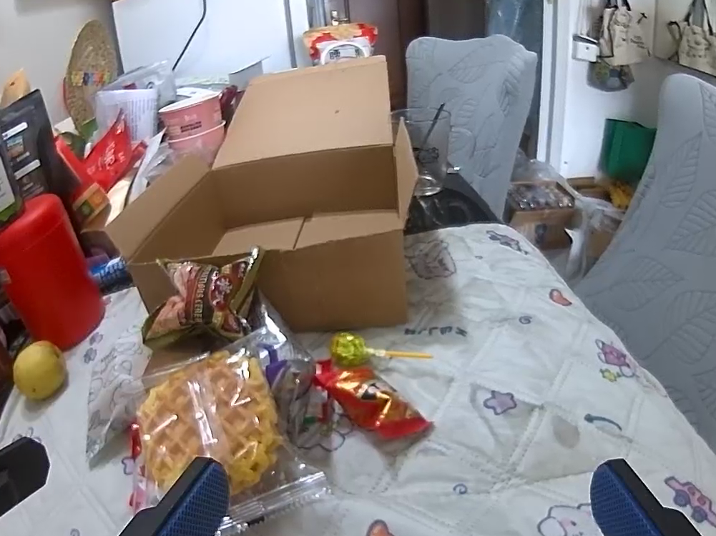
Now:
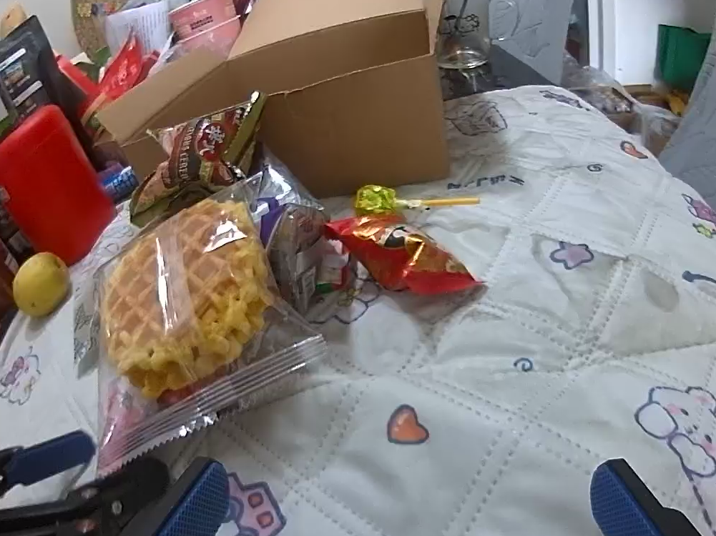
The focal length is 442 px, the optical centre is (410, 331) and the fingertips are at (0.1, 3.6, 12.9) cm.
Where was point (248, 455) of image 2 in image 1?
out of view
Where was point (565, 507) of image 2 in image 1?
out of view
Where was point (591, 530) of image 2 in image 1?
out of view
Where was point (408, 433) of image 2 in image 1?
out of view
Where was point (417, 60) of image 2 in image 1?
[390, 232]
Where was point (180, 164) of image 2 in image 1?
[195, 309]
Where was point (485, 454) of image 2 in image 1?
out of view
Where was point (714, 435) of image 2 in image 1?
out of view
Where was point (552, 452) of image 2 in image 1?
out of view
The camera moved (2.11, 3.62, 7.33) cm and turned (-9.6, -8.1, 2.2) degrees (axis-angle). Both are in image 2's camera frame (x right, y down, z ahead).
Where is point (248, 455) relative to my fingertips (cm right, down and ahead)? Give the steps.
Match in image 1: out of view, so can't triangulate
Estimated depth ≈ 17.8 cm
Right of the camera ≈ -7.1 cm
Down from the camera ≈ 5.4 cm
From the fingertips = (right, down, depth) − fingertips = (-7.1, 5.4, 17.8) − (0.1, 3.6, 12.9) = (-7.2, 1.8, 4.9) cm
Is that point where the fingertips would close? no
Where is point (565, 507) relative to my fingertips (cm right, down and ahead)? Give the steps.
Match in image 1: out of view, so can't triangulate
Estimated depth ≈ 13.1 cm
Right of the camera ≈ 5.1 cm
Down from the camera ≈ 5.8 cm
From the fingertips = (right, down, depth) − fingertips = (5.1, 5.8, 13.1) − (0.1, 3.6, 12.9) = (5.0, 2.2, 0.2) cm
Is that point where the fingertips would close? no
